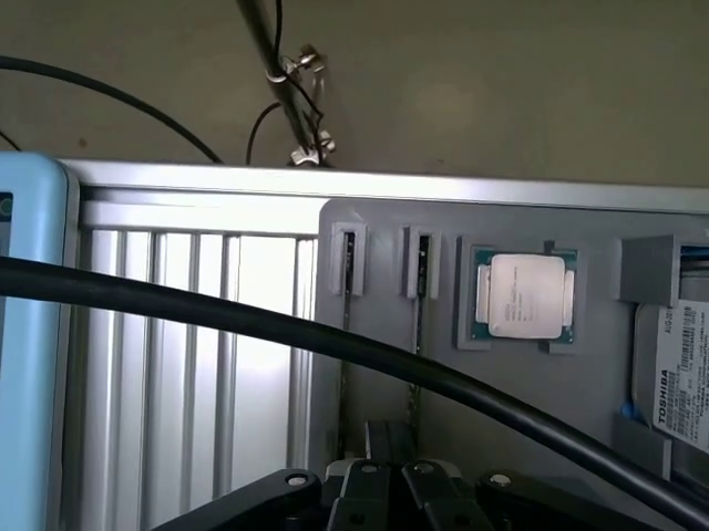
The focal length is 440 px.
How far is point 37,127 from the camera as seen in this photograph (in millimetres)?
1078

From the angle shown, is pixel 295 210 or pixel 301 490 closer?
pixel 301 490

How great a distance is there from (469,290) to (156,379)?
17.5cm

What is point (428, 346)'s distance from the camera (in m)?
0.23

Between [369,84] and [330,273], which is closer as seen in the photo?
[330,273]

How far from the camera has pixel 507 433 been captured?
9.08 inches

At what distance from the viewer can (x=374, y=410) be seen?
228 millimetres

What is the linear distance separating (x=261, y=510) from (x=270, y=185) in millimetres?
177

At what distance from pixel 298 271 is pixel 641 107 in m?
1.24

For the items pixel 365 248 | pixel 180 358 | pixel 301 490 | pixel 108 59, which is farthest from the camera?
pixel 108 59

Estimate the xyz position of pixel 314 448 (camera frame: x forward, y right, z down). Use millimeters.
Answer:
(225, -20, 92)

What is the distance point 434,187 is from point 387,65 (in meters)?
0.98

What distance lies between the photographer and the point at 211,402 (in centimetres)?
23.8

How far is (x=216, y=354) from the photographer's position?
23.9 centimetres

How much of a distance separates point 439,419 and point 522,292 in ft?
0.26

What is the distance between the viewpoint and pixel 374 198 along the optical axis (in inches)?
9.27

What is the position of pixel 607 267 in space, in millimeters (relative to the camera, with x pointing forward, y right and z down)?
(232, 136, -2)

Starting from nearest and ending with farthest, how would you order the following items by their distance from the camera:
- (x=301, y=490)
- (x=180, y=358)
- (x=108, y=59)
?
1. (x=301, y=490)
2. (x=180, y=358)
3. (x=108, y=59)

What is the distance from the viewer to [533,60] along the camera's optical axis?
3.633 ft

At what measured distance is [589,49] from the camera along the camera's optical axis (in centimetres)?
111.2

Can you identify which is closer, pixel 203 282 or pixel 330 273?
pixel 330 273

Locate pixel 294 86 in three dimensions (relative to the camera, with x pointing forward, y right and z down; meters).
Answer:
(0.447, -0.061, -0.190)

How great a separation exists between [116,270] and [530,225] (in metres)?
0.22
